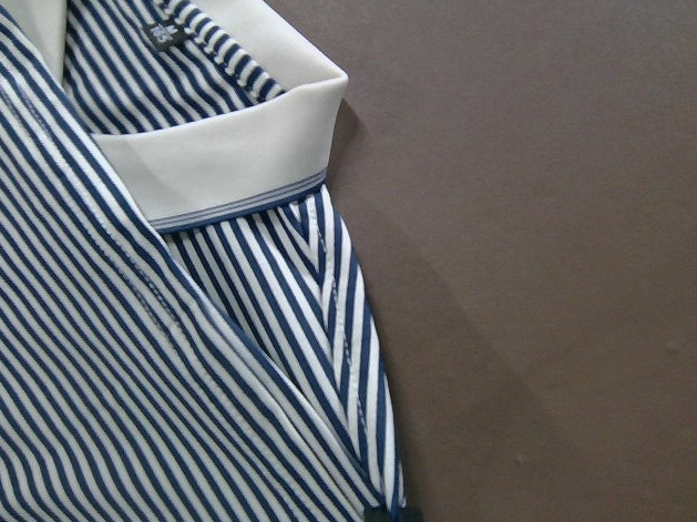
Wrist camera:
the spot at pixel (655,387) distance to camera (cm): 17.9
measured depth of the spot at pixel (320,483) (cm): 17.6
the spot at pixel (211,438) range from camera (cm): 18.4
depth at the spot at pixel (226,224) (cm): 19.9
